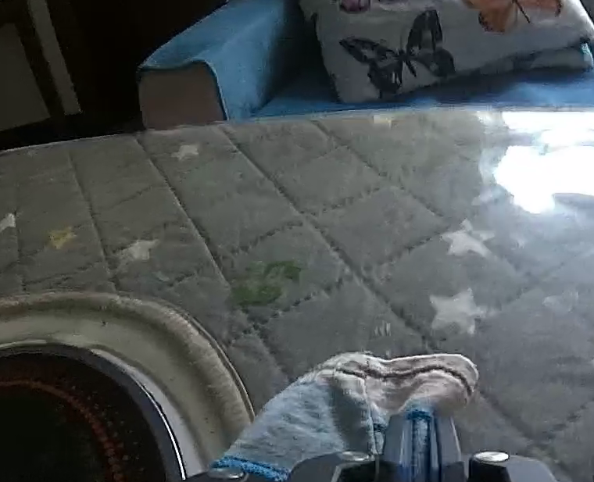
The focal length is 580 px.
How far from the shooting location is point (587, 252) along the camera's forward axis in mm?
227

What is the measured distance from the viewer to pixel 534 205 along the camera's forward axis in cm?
26.1

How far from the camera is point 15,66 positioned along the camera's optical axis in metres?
2.336

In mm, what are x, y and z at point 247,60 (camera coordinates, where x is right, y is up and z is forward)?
(-119, 393, 1232)

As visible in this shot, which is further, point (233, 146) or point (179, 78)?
point (179, 78)

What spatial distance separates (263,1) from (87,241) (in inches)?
47.21

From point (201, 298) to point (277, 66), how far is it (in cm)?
116.8

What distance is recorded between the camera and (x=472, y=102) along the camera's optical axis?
1.130 meters

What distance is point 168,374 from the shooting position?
0.234 metres

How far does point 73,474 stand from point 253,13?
1.274 meters

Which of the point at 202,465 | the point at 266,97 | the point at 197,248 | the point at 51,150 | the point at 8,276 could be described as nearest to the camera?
the point at 202,465

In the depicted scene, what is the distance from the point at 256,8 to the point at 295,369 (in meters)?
1.276

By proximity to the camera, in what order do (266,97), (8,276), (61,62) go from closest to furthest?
(8,276) → (266,97) → (61,62)

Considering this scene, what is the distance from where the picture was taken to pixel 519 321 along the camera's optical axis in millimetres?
207

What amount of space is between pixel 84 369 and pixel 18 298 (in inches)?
3.64

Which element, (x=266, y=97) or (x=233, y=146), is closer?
(x=233, y=146)

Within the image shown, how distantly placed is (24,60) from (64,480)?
255.7 centimetres

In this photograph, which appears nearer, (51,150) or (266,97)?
(51,150)

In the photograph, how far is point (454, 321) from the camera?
215 mm

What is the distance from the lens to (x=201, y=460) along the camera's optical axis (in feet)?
0.635

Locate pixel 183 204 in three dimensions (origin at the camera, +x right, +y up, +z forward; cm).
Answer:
(-6.8, 2.2, 34.3)

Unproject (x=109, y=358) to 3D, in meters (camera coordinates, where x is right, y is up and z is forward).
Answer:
(-0.087, -0.051, 0.254)

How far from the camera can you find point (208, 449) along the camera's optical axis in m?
0.197
